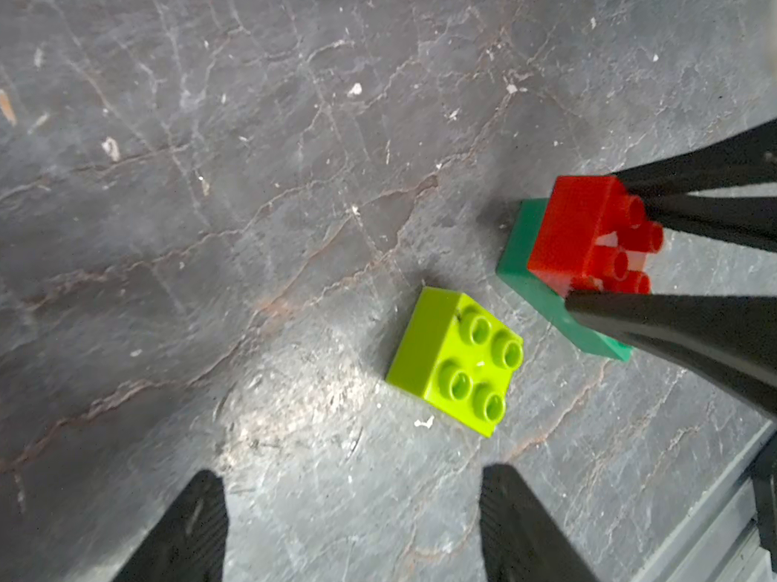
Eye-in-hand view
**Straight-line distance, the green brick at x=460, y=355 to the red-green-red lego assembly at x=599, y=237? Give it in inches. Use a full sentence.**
The Euclidean distance from the green brick at x=460, y=355 to the red-green-red lego assembly at x=599, y=237 measures 2.2 inches.

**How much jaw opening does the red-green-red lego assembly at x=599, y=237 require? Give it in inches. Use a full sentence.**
A gripper closing on the red-green-red lego assembly at x=599, y=237 needs an opening of about 1.4 inches.

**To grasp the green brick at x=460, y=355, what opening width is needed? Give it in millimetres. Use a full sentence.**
The span of the green brick at x=460, y=355 from edge to edge is 36 millimetres.

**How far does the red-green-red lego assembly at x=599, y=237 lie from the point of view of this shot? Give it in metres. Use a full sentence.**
The z-distance from the camera to the red-green-red lego assembly at x=599, y=237 is 0.155 metres.

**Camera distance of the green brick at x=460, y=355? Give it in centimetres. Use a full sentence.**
The green brick at x=460, y=355 lies at roughly 14.8 centimetres from the camera.

